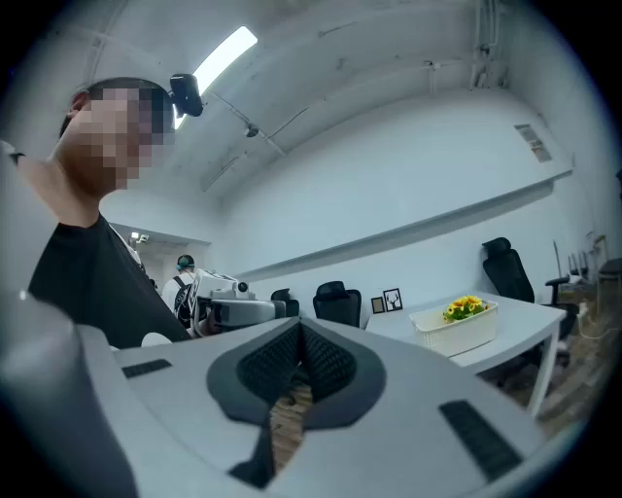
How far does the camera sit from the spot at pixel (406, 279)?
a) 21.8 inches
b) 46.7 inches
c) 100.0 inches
b)
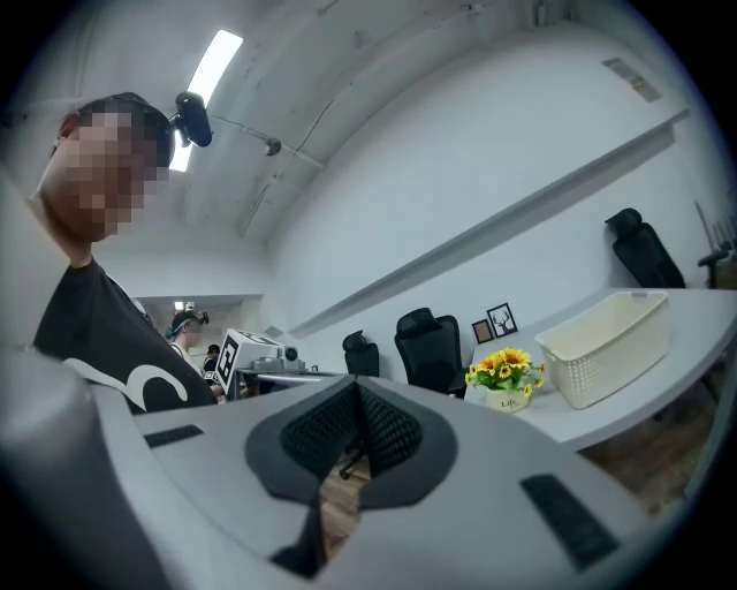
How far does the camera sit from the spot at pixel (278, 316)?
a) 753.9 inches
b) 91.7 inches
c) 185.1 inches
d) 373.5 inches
b)
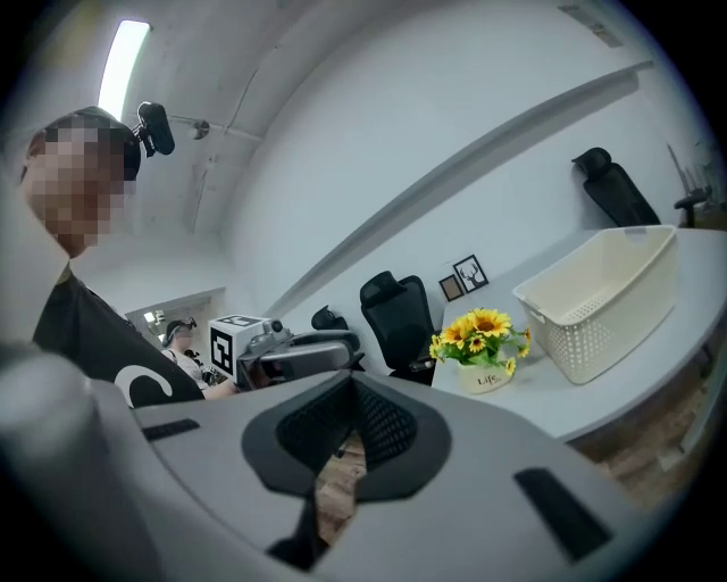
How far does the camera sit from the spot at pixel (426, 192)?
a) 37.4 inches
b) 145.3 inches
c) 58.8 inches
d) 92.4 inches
a)
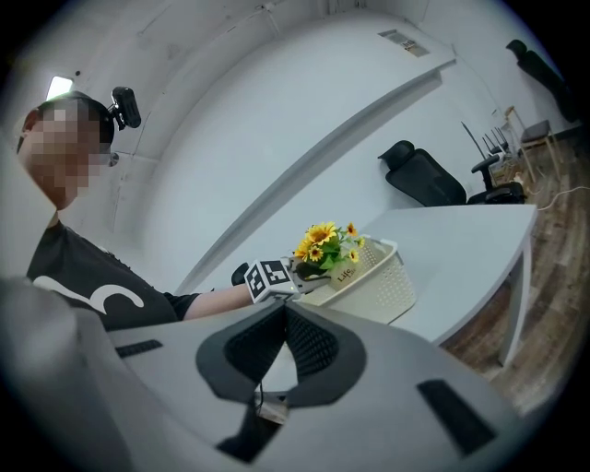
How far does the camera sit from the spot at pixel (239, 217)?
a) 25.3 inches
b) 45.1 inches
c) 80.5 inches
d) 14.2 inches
b)
